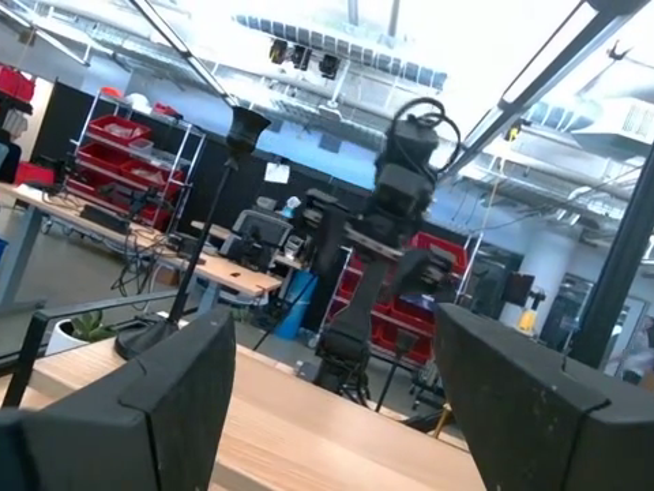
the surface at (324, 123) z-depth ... 4.60 meters
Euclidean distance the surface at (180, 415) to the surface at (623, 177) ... 4.77 meters
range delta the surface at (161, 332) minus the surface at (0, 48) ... -3.98 meters
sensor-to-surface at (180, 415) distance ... 0.07 meters
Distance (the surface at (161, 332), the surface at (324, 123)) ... 4.46 meters
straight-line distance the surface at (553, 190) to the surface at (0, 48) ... 5.78 meters
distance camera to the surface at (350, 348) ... 0.76 meters
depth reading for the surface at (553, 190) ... 4.46 meters
